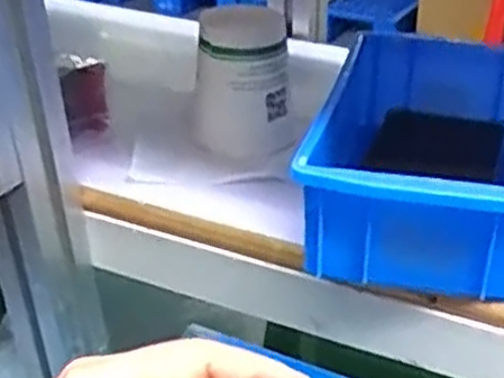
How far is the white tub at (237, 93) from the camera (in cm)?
51.4
